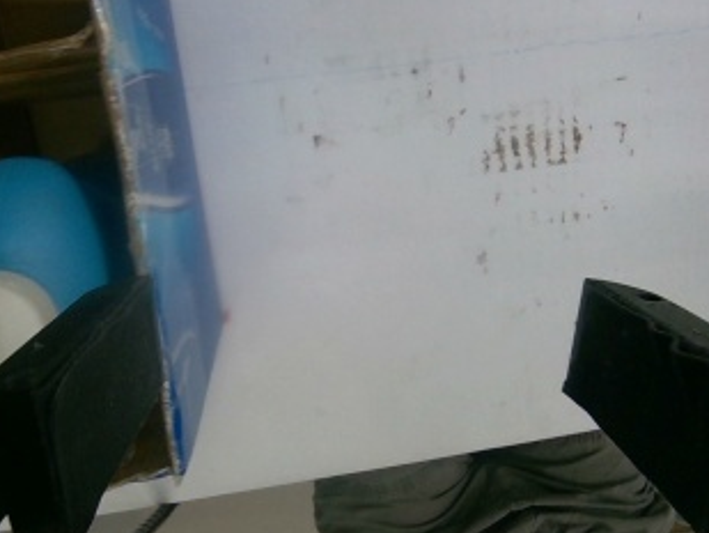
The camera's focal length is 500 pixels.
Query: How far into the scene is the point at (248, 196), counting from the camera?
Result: 32.5 cm
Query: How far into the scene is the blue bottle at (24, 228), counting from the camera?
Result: 14.9 cm
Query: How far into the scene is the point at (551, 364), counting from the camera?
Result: 40.4 cm
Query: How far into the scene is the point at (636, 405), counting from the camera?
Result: 8.3 cm
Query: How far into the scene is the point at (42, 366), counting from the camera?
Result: 6.2 cm
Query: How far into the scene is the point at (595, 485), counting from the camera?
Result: 56.8 cm
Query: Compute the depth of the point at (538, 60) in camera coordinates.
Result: 33.7 cm
